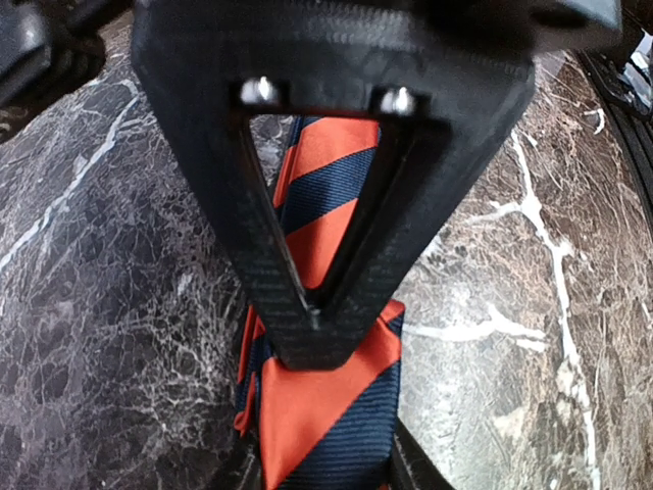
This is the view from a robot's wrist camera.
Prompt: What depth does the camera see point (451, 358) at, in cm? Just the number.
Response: 11.7

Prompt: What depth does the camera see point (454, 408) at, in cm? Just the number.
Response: 10.8

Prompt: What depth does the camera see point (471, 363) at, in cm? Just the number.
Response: 11.6

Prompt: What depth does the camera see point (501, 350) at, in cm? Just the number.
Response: 11.9

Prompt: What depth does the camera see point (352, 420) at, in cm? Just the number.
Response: 7.9

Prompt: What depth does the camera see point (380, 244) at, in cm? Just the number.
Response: 6.4

